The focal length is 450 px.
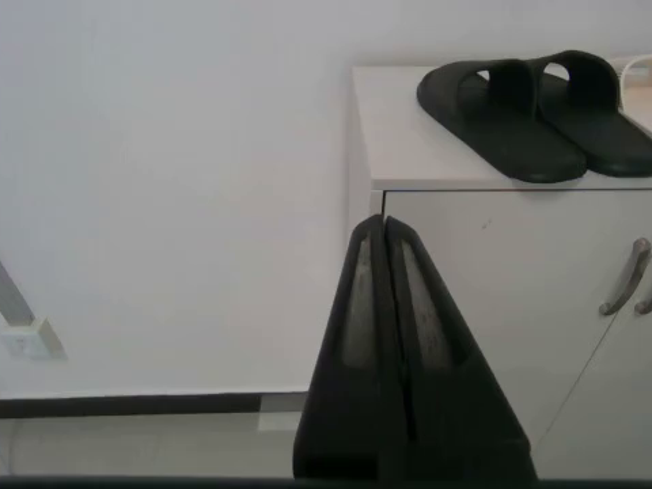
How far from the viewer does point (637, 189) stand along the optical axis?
29.5 centimetres

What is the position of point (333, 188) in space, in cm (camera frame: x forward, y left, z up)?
(57.1, -0.9, 7.3)

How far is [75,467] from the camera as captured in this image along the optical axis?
775mm

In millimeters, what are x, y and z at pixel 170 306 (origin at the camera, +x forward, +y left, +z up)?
(693, 241, -95)

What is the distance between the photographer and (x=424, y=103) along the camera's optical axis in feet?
1.200

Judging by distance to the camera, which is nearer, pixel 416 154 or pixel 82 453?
pixel 416 154

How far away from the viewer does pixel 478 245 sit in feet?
1.039

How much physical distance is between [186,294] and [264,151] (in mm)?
269

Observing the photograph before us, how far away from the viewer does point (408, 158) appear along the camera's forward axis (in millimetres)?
302

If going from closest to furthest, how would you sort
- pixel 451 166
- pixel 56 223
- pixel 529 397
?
1. pixel 451 166
2. pixel 529 397
3. pixel 56 223

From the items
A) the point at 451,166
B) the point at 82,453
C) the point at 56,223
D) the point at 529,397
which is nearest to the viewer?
the point at 451,166

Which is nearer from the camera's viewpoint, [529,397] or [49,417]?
[529,397]

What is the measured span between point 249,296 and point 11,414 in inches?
21.57

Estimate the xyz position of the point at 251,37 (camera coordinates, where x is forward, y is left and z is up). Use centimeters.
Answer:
(46.8, 7.8, 21.7)

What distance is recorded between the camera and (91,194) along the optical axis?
56.9 cm

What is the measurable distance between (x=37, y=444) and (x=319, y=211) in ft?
2.284

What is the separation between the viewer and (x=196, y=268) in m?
0.647

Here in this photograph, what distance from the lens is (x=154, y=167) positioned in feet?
1.806

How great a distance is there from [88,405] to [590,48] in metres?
0.968

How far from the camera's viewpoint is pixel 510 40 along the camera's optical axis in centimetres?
48.0

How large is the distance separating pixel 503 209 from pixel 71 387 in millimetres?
825

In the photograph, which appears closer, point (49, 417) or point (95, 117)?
point (95, 117)

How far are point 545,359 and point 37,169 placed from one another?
1.998 ft
